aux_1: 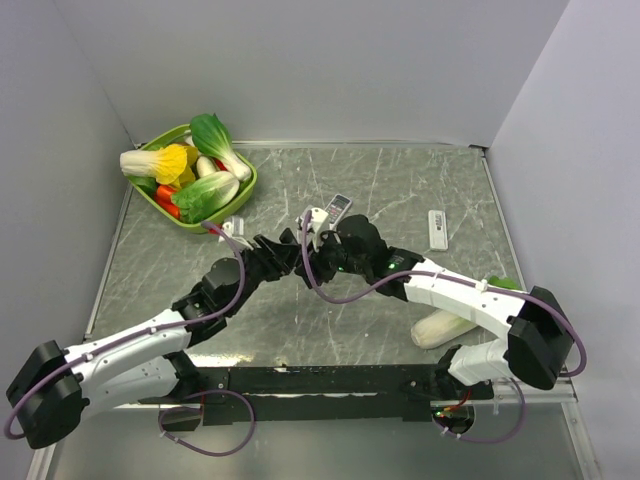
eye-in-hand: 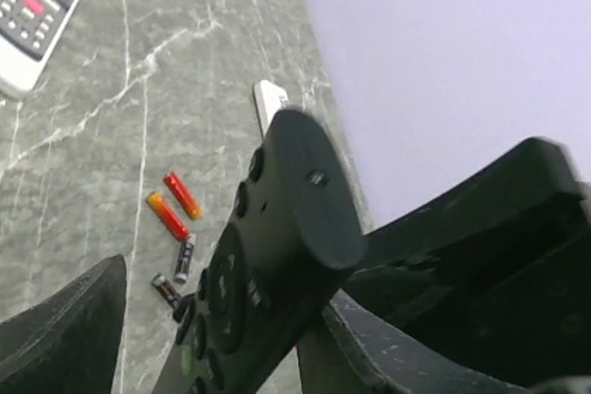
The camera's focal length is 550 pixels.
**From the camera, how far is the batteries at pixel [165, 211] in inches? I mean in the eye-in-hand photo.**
16.8

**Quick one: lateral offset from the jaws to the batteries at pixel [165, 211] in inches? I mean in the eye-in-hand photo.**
1.9 to the left

